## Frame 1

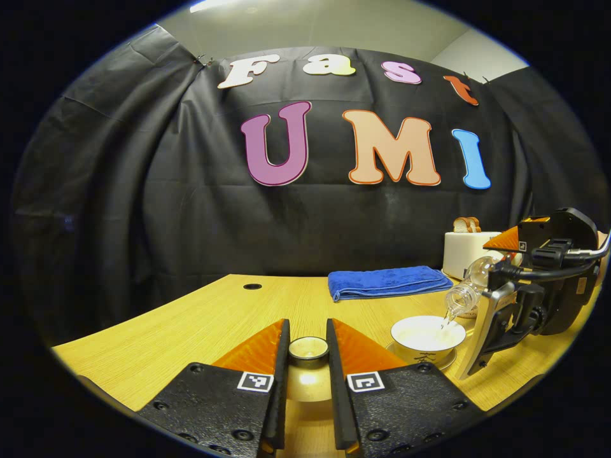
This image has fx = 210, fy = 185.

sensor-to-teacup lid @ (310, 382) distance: 77 mm.
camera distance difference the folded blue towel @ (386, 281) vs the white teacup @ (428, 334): 340 mm.
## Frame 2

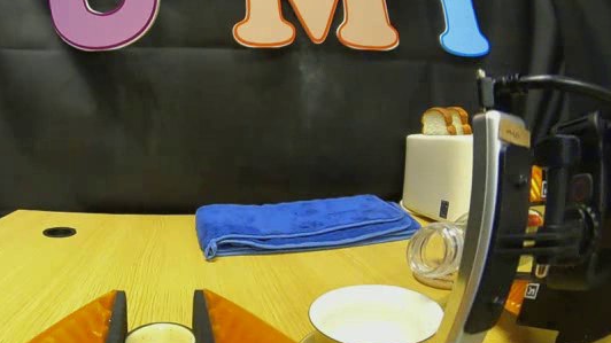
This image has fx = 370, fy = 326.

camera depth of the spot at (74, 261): 367 mm.
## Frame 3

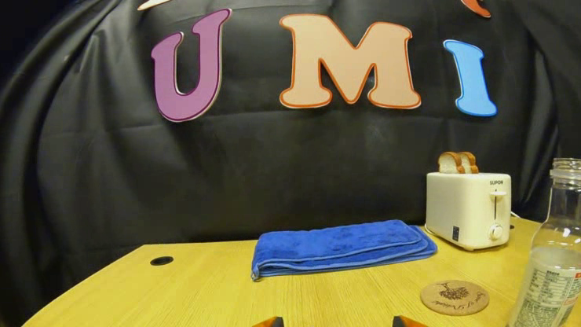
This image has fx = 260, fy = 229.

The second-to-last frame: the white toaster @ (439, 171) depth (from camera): 594 mm.
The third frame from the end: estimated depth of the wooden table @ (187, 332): 246 mm.
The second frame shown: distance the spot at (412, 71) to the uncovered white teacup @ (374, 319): 616 mm.
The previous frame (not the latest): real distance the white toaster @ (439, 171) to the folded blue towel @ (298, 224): 254 mm.
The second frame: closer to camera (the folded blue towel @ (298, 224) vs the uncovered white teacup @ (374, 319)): The uncovered white teacup.
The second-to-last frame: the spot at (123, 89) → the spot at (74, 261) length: 359 mm.
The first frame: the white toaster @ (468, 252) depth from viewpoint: 416 mm.
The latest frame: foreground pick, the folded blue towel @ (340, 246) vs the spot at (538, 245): The spot at (538, 245).
